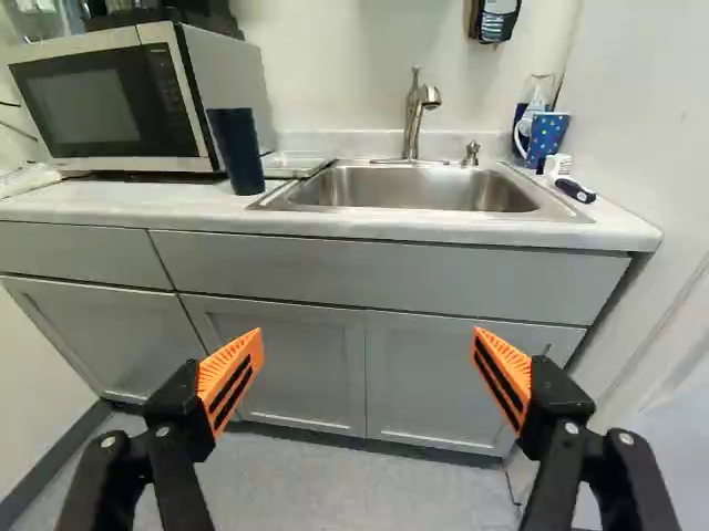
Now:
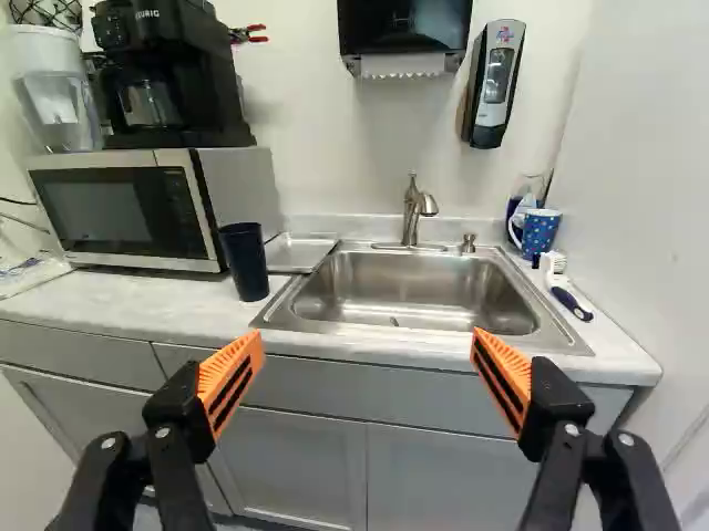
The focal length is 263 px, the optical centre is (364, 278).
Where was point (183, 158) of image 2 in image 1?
[167, 32]
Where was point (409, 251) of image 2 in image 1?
[409, 164]
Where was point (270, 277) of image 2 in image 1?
[266, 180]
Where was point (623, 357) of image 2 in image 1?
[623, 226]
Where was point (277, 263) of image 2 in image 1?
[272, 168]
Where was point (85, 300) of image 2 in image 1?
[77, 197]
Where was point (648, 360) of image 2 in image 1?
[648, 227]
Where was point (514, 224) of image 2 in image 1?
[521, 132]
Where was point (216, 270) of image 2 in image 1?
[208, 169]
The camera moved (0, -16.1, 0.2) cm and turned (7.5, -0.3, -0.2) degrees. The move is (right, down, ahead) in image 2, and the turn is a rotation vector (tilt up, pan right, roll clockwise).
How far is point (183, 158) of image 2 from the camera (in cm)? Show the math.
Match in image 1: (167, 32)
Lens distortion: too large to triangulate
Depth by eye ≈ 54.6 cm
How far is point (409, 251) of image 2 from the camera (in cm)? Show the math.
Match in image 1: (409, 164)
Lens distortion: small
Without the rotation = (409, 164) rotated by (-7.5, 0.3, 0.2) degrees = (409, 203)
Shift in y = 203 - 251 = -48 px
Pixels from centre = 203 - 278 = -75 px
Depth = (focal length × move down - pixels from centre × move ahead) / shift = (263 × (-16.1) - (-75) × 0.2) / (-48) = (-4234.3 - (-15)) / (-48) = -4219.3 / (-48) = 87.9 cm
